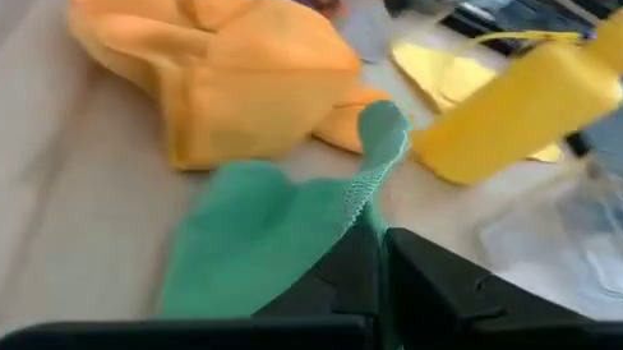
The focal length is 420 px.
1. Is point x=267, y=54 less than 500 millimeters out from the lens? True or false?
True.
2. If you measured from the camera, would point x=135, y=79 or point x=552, y=134 be closer?
Point x=135, y=79.
3. am i right that point x=296, y=19 is further from camera than point x=229, y=299
True or false?
True.
4. Tell me the distance from the camera to point x=253, y=59. Answer in millimeters. A rough figure will do.
~270 millimeters.
